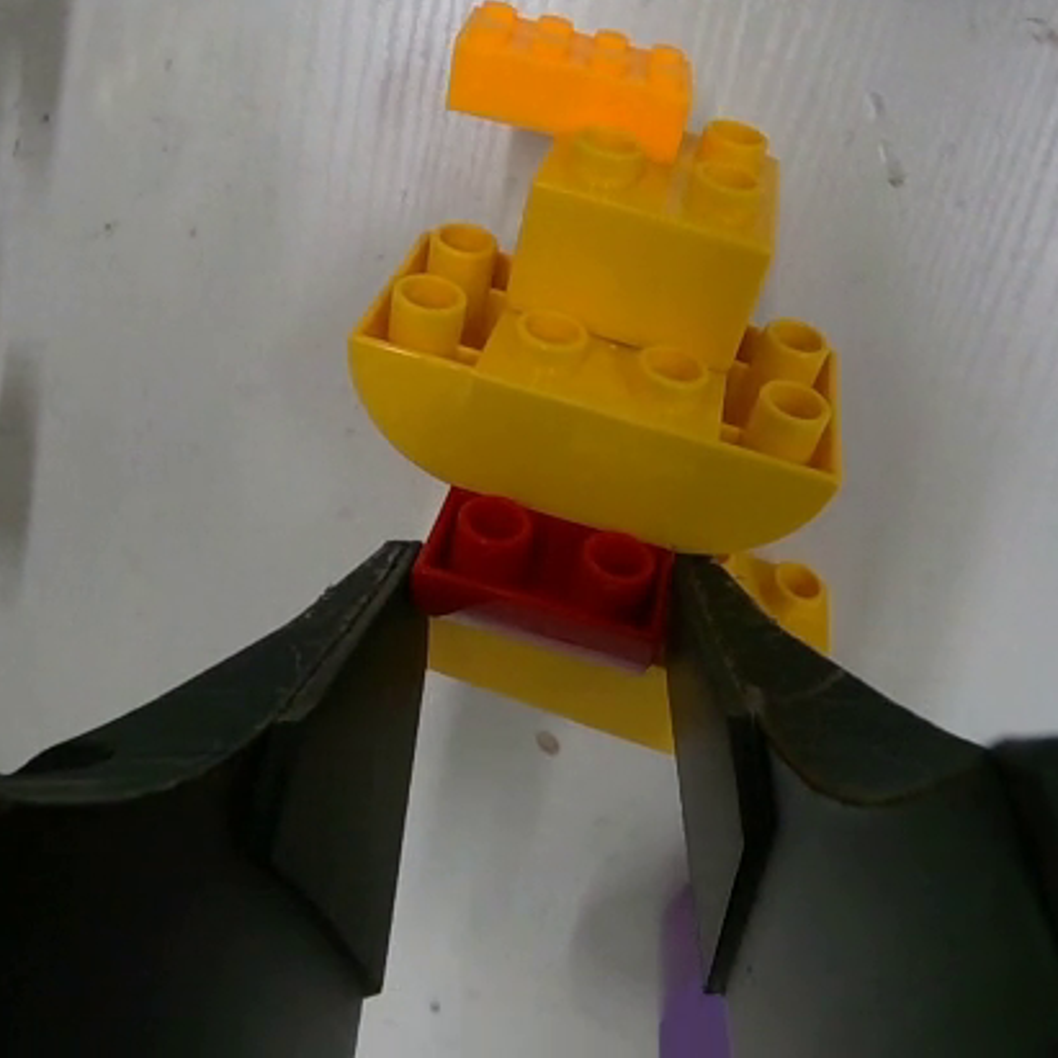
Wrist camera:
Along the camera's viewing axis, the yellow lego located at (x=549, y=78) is 0.132 m out.
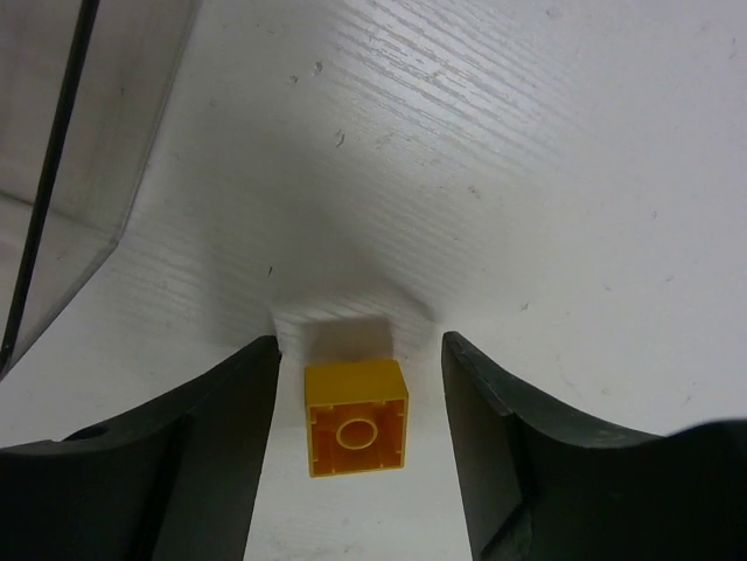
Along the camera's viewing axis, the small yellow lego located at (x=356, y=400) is 0.139 m out.
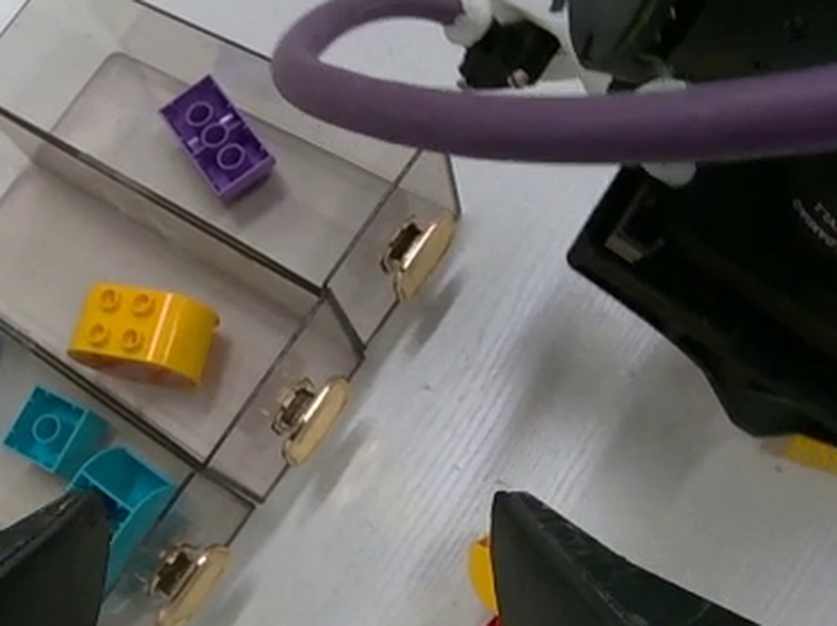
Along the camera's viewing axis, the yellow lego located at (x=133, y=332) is 0.371 m out.
